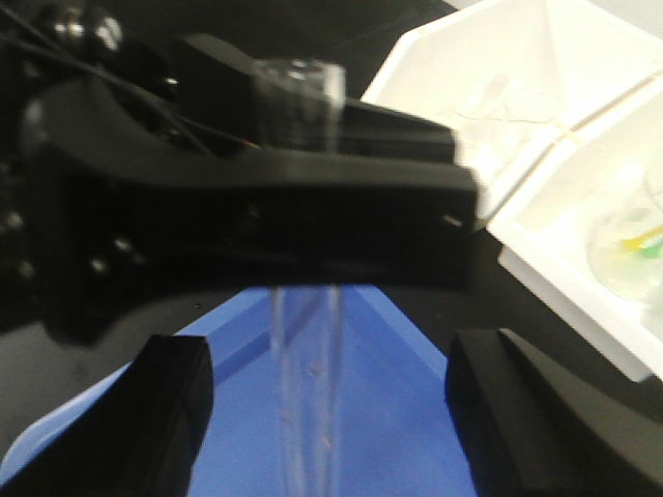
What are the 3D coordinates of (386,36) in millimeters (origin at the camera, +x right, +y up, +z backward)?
(73, 255, -663)

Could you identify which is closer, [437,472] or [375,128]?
[375,128]

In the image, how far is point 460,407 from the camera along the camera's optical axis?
10.3 centimetres

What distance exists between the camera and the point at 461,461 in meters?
0.347

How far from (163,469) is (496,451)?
0.052 m

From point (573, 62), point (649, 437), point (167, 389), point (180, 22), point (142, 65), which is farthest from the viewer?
point (180, 22)

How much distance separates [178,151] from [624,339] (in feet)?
1.183

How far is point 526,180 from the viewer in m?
0.377

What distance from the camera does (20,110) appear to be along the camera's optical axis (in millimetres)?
104

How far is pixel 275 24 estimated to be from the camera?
0.659 meters

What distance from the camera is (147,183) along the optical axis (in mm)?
80

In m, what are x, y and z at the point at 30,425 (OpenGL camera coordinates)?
(-0.201, -0.129, -0.348)

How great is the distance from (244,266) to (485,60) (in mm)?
501

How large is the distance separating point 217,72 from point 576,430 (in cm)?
12.8

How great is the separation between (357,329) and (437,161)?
0.817ft

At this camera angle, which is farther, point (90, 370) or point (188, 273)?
point (90, 370)

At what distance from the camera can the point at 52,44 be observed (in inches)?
4.49

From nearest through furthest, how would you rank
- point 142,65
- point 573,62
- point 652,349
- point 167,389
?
1. point 167,389
2. point 142,65
3. point 652,349
4. point 573,62

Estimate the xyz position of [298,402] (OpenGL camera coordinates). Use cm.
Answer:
(-1.0, -5.4, -16.4)

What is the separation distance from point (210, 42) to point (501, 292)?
344 mm

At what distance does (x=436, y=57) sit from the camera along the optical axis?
0.473m

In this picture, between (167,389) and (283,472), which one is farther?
(283,472)

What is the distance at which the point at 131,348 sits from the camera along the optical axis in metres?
0.385
